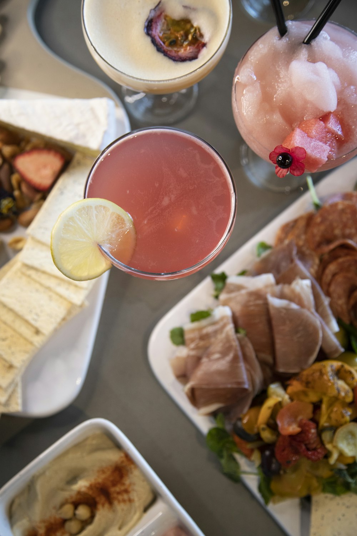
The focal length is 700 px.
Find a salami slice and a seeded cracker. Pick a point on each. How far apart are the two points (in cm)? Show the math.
Salami slice: at (300, 241), depth ≈ 60.3 cm
Seeded cracker: at (61, 197), depth ≈ 59.3 cm
Gap across the image ≈ 20.8 cm
Depth gap = 60.3 - 59.3 = 1.0 cm
Total distance = √(gap across the image² + depth gap²) = √(20.8² + 1.0²) = 20.8 cm
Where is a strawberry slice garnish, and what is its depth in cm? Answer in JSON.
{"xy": [39, 167], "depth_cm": 59.6}
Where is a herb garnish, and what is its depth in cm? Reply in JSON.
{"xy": [225, 450], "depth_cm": 58.3}
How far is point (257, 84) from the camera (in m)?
0.497
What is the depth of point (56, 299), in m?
0.584
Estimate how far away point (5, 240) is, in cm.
61.7
